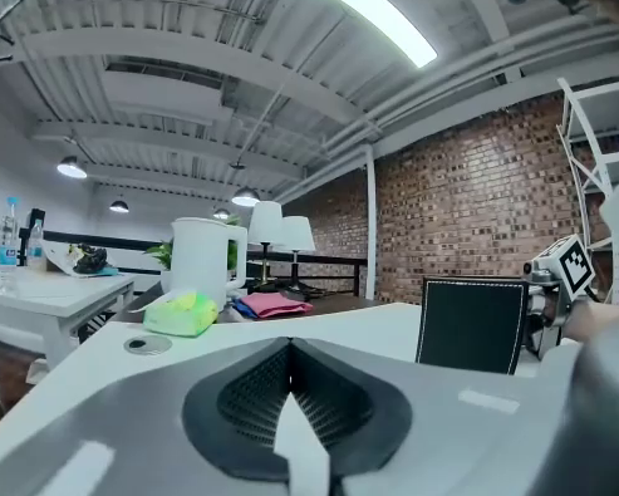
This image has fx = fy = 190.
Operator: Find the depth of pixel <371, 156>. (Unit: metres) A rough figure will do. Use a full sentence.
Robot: The distance from the camera to pixel <371, 156> is 2.4 m.
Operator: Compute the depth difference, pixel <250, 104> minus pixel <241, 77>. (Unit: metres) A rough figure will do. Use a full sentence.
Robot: Behind pixel <241, 77>, at a greater camera distance, sits pixel <250, 104>, by 0.7 m.
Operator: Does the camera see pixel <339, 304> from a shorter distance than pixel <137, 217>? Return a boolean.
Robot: True
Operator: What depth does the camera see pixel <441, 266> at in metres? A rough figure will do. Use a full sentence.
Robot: The estimated depth of pixel <441, 266> from the camera is 1.7 m.
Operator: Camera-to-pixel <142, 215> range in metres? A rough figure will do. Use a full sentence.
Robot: From the lens, pixel <142, 215> is about 3.5 m away.
